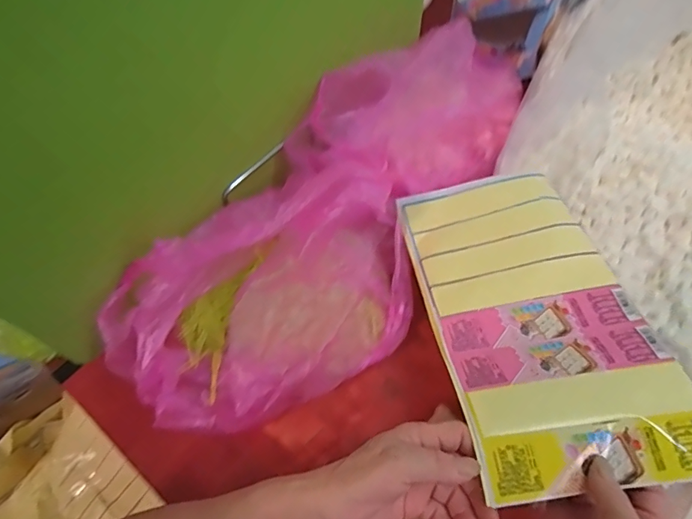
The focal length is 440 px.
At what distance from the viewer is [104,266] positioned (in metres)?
0.512

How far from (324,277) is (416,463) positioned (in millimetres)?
216

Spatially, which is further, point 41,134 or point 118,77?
point 118,77

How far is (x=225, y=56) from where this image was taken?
0.464 meters

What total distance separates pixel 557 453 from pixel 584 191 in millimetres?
308

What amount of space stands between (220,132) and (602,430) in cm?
48.6

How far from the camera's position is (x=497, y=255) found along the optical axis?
460mm

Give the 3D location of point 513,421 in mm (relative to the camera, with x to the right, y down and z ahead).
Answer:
(129, 125, 340)

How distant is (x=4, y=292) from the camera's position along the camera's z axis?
441 millimetres

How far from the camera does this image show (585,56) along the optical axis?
525 mm

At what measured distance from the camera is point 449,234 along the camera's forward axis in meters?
0.491

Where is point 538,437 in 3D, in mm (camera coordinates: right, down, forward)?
(141, 131, 324)

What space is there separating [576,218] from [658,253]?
3.63 inches

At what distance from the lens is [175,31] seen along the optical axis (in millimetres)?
375

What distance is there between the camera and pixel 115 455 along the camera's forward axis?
91.0cm

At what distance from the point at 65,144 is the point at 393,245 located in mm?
325

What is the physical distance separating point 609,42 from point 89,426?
111.5 cm

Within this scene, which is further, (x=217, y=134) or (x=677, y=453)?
(x=217, y=134)

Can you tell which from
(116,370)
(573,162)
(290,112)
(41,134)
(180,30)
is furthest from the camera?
(290,112)

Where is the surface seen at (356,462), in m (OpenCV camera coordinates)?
(0.007, 0.140, 0.302)

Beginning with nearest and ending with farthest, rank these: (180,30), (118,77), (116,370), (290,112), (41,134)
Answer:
(41,134) < (118,77) < (180,30) < (116,370) < (290,112)

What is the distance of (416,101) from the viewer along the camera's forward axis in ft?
1.658

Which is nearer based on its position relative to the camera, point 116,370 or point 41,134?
point 41,134
